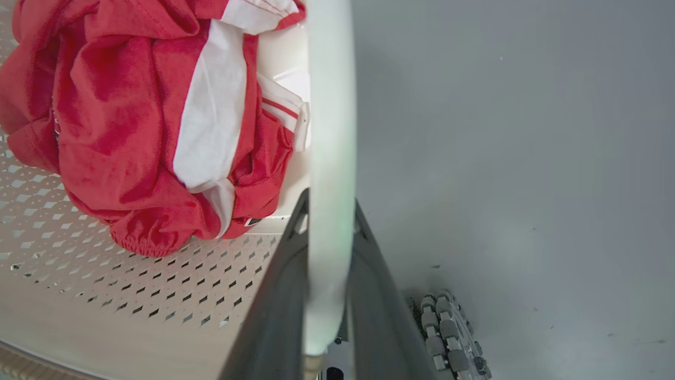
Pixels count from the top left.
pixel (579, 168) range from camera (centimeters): 39
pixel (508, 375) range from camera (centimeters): 49
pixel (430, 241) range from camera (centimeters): 46
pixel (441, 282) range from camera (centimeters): 48
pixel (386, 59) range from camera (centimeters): 41
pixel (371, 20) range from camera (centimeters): 40
